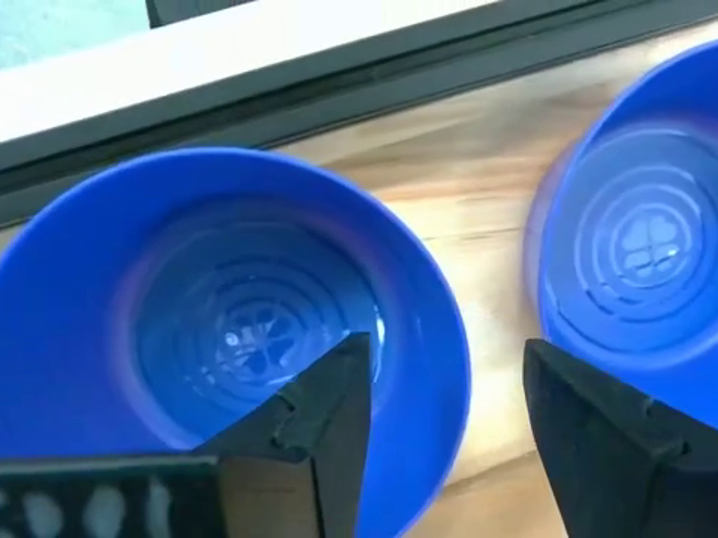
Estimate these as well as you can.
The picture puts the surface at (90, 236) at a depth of 5 inches.
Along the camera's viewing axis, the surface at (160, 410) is 7 inches out.
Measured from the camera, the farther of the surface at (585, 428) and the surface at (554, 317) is the surface at (554, 317).
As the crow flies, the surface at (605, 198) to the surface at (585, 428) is 4 inches.
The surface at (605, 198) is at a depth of 6 inches.
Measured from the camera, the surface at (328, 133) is 6 inches away.
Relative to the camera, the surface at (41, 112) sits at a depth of 6 inches.
